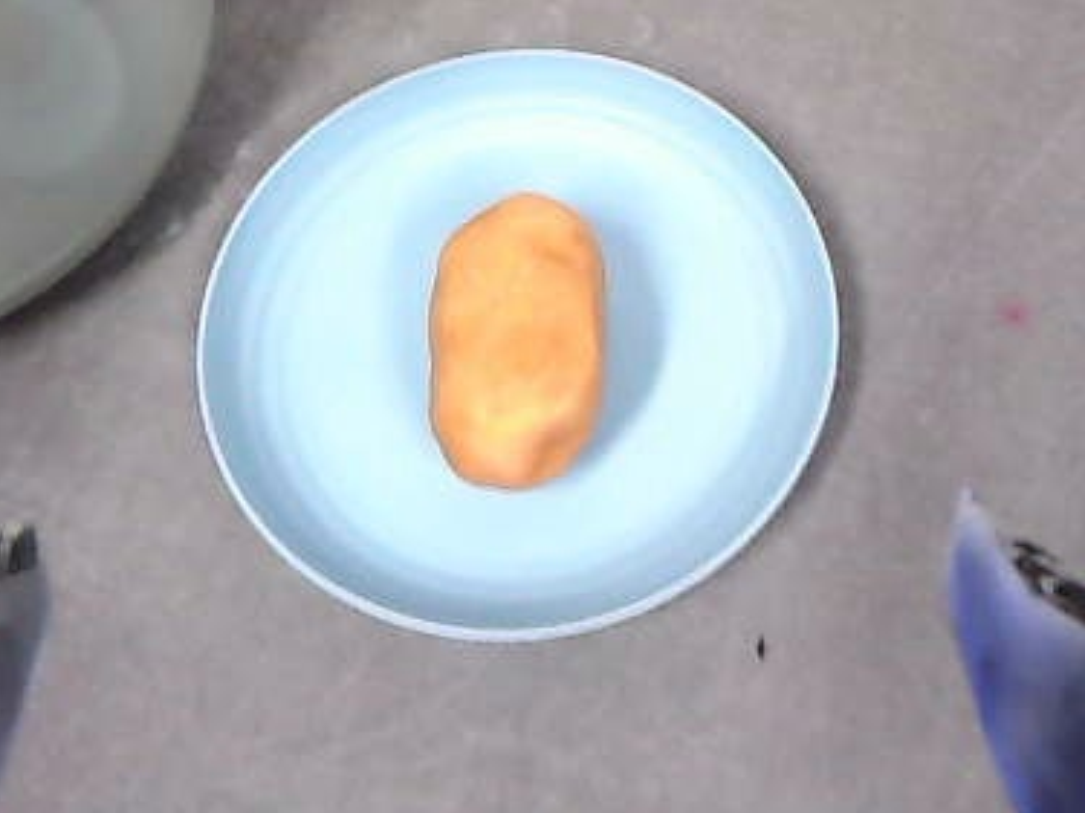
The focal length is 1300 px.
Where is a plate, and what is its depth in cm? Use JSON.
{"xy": [718, 230], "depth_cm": 42.6}
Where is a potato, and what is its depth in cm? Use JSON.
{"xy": [522, 339], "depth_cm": 36.5}
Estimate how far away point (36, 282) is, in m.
0.421
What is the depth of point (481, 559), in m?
0.393
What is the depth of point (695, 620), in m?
0.386
